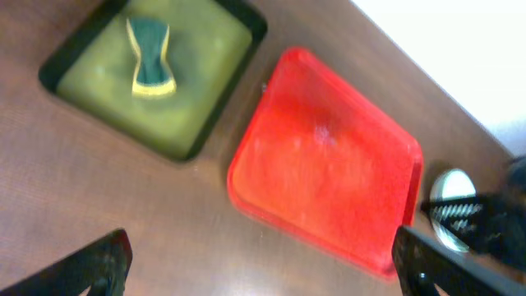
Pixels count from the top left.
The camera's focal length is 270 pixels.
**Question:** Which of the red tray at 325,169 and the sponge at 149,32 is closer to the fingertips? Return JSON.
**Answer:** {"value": "sponge"}

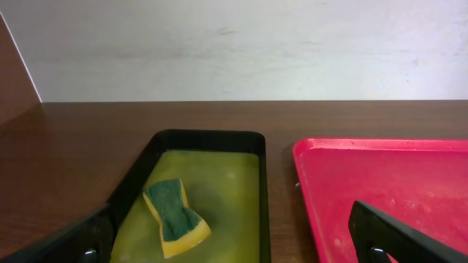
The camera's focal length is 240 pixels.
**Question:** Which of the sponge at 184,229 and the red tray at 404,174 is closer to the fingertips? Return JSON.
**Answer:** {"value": "sponge"}

